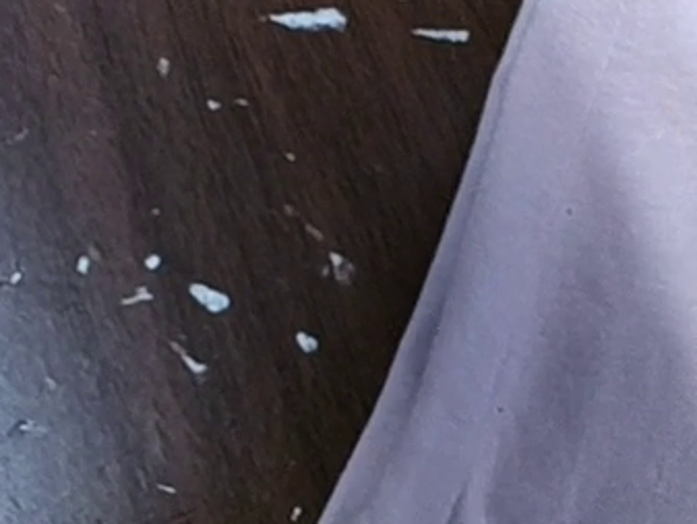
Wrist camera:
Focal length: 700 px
- Give an estimate of the distance between pixel <573, 487> and pixel <294, 7>. (in m) Round it.
- around 0.09 metres
- From the camera, how far is pixel <240, 228>? (in m) Round it.
- around 0.10 metres
- Tell me the distance from the camera to pixel <573, 487>. (in m) Round it.
- around 0.10 metres
- Checking: how far is pixel <578, 160> from my camera right now? (in m) Round it.
- around 0.11 metres
- Please determine how far apart pixel <240, 228> and pixel <507, 257> are. (in m) Round it.
- around 0.04 metres
